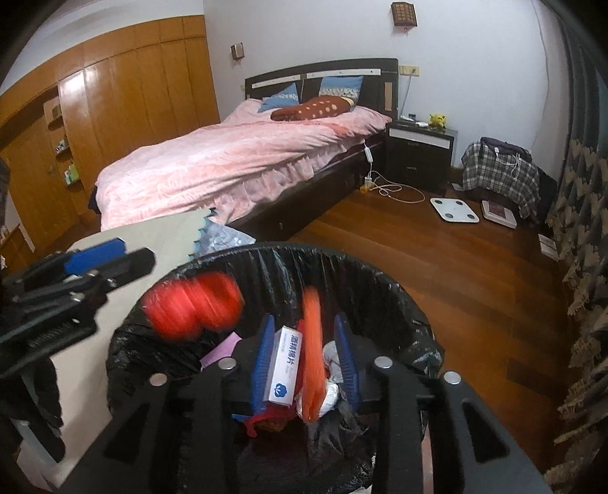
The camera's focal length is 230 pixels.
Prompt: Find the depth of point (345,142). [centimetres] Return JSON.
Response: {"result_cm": 127.0}

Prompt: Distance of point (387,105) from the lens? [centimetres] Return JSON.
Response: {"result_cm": 154.0}

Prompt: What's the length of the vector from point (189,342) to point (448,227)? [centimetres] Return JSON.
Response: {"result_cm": 135.0}

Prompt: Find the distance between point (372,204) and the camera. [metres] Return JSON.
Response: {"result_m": 1.402}

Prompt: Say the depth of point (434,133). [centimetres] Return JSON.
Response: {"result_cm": 121.3}

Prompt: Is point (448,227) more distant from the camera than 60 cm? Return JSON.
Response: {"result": true}

